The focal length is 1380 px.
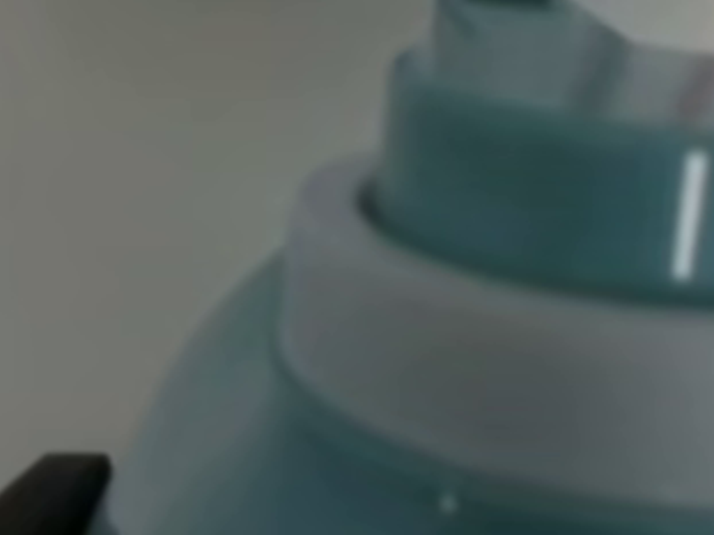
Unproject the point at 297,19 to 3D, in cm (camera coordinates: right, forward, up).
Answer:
(-1.3, 29.2, 5.2)

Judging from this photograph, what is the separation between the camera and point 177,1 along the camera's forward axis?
29.8cm

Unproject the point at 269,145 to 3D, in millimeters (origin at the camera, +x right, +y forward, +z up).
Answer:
(-18, 295, 26)

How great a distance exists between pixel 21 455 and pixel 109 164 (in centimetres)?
6.8

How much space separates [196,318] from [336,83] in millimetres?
59

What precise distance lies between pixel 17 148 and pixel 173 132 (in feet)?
0.117

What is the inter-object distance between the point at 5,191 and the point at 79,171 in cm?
1.8

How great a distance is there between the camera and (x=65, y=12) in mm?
305

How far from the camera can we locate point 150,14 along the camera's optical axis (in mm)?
300

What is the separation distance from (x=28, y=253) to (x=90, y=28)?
2.00 inches

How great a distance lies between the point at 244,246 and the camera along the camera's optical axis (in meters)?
0.298

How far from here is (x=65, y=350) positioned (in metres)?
0.311

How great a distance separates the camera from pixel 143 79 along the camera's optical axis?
302 millimetres

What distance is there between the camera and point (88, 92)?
1.000 feet

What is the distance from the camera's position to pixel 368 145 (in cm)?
28.9

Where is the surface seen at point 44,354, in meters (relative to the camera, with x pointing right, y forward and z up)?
(-0.068, 0.313, -0.019)

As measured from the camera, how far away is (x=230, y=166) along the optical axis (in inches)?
11.72
